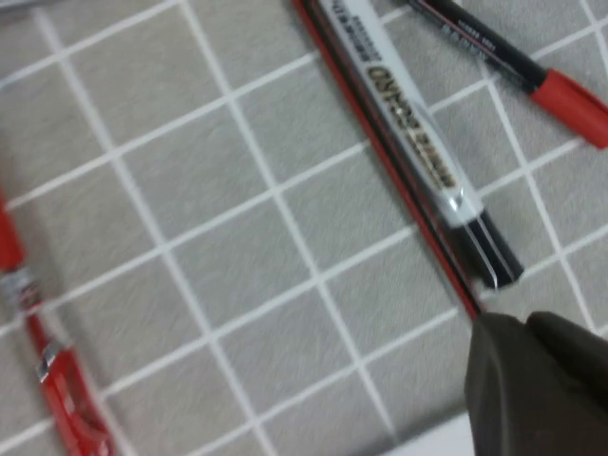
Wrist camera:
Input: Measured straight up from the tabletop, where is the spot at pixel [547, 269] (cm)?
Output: 0.0 centimetres.
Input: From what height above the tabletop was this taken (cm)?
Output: 22.5 centimetres.
